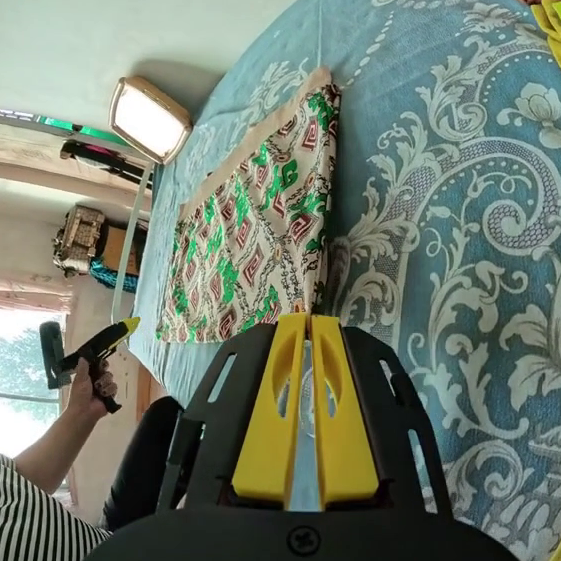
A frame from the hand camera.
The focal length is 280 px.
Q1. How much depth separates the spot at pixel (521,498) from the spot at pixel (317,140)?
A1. Around 22.7 centimetres.

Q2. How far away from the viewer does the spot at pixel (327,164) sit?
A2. Around 28.1 centimetres.

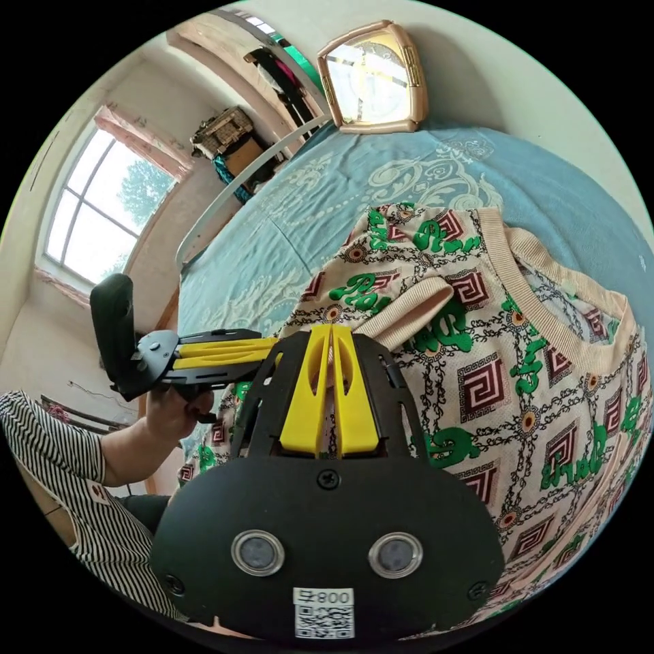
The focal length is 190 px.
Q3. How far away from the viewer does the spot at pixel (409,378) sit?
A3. Around 16.0 centimetres.

